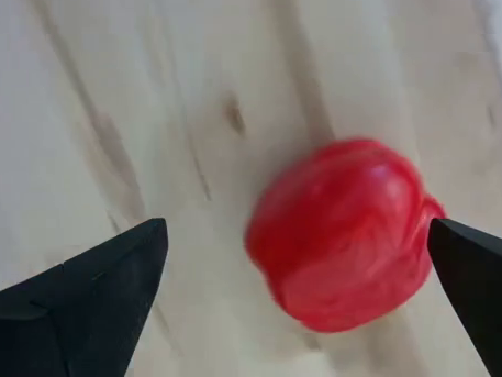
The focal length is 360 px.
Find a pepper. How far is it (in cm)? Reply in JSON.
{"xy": [344, 233], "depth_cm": 15.7}
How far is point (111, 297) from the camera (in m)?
0.076
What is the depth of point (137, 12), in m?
0.178
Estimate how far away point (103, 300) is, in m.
0.073
